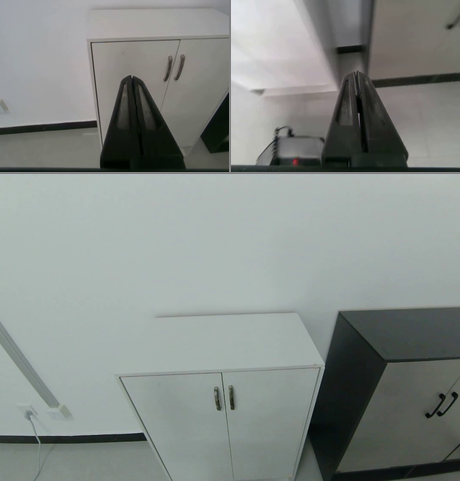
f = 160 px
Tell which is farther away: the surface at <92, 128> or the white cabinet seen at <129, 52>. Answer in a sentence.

Between the surface at <92, 128> and the white cabinet seen at <129, 52>, the one lying at greater depth is the surface at <92, 128>.

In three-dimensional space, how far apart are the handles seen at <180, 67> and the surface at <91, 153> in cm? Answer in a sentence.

The surface at <91, 153> lies at a distance from the handles seen at <180, 67> of about 80.9cm.

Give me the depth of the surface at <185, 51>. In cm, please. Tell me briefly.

Measured from the camera, the surface at <185, 51> is 47.9cm away.

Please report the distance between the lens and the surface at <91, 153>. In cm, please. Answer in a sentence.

From the look of it, the surface at <91, 153> is 102.8cm from the camera.

